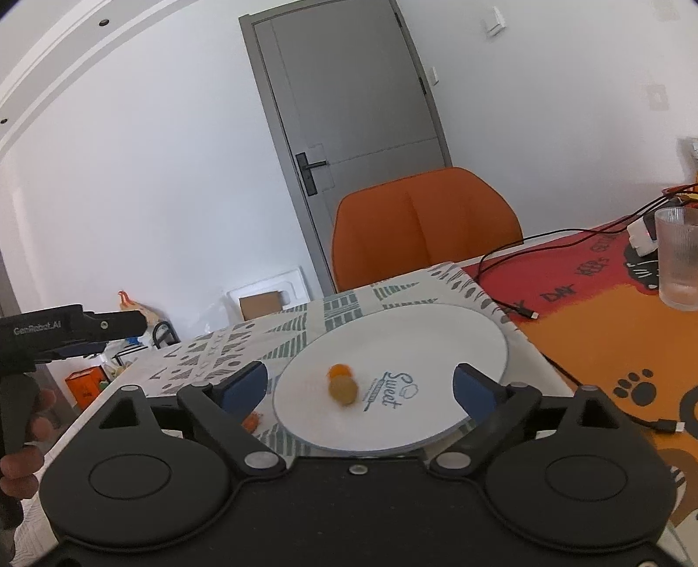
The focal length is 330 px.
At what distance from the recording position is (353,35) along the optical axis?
141.7cm

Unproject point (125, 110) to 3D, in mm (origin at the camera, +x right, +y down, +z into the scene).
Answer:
(-1374, -1059, 1438)

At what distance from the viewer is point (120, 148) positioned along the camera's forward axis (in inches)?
59.35

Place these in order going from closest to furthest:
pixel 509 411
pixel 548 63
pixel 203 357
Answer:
pixel 509 411, pixel 203 357, pixel 548 63

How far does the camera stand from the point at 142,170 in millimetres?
1564

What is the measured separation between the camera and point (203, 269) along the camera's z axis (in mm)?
1760

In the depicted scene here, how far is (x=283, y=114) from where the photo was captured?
153.8 cm

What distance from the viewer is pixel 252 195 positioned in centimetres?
165.8

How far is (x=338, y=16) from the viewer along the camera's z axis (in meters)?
1.373

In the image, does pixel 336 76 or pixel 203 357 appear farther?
pixel 336 76

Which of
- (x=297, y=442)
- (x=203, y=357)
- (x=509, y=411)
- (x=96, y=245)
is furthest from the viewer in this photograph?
(x=96, y=245)

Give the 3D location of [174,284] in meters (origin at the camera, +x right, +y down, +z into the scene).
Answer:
(-1.054, 0.005, 1.775)

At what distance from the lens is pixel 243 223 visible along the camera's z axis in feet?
5.574

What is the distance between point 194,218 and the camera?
5.496ft

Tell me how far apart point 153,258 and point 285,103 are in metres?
1.181

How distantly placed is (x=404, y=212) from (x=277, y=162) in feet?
3.469

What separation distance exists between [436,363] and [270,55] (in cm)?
180.9

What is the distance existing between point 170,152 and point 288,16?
1022 mm

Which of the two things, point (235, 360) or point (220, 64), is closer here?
point (235, 360)

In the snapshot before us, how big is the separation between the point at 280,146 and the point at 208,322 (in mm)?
1011

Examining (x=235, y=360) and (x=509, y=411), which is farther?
(x=235, y=360)

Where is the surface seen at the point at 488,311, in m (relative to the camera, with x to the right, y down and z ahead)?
(0.152, 0.030, 0.336)

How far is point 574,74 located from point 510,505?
36.19 inches
